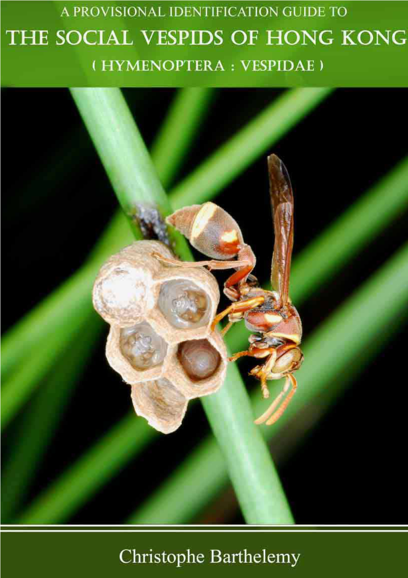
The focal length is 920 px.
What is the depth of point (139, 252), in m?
0.057
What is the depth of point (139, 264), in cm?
5.6
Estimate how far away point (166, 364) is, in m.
0.059
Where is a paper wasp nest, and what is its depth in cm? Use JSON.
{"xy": [160, 331], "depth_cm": 5.8}
